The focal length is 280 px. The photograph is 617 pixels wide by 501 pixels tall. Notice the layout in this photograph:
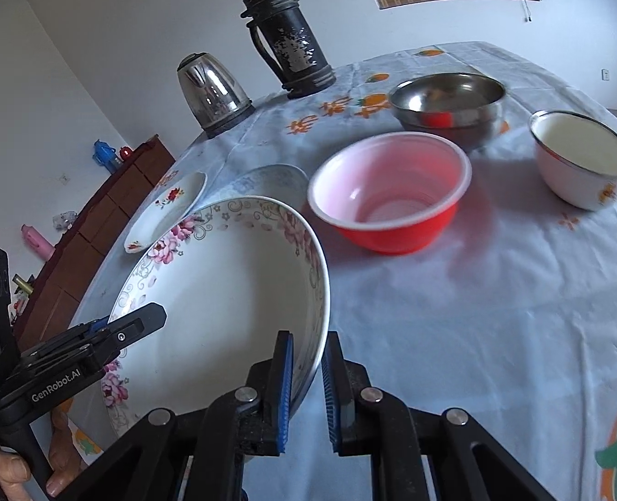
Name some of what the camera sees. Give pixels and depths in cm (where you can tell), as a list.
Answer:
- red bowl [392,189]: 24.1 cm
- steel bowl [447,102]: 25.9 cm
- white enamel bowl [583,157]
- brown cabinet [85,244]: 155.8 cm

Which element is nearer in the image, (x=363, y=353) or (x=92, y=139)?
(x=363, y=353)

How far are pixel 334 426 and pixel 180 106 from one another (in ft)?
8.423

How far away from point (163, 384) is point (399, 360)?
153 millimetres

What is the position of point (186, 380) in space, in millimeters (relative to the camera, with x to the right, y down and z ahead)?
(-77, 82, 153)

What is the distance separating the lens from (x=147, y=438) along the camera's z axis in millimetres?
52

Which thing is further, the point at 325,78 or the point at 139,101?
the point at 139,101

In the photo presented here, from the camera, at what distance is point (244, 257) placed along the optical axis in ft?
0.592

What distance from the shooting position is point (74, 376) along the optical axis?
92mm

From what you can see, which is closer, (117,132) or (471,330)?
(471,330)

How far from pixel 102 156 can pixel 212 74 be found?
7.315ft

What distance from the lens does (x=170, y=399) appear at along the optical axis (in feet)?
0.483

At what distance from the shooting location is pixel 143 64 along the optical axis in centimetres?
166.6

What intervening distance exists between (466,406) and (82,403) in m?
0.414

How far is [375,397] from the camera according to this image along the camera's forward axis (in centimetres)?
7.3

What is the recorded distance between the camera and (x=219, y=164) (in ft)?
1.679

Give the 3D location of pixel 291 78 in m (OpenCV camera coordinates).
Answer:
(-0.040, -0.416, 0.586)

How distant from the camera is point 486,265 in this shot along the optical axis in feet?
0.533
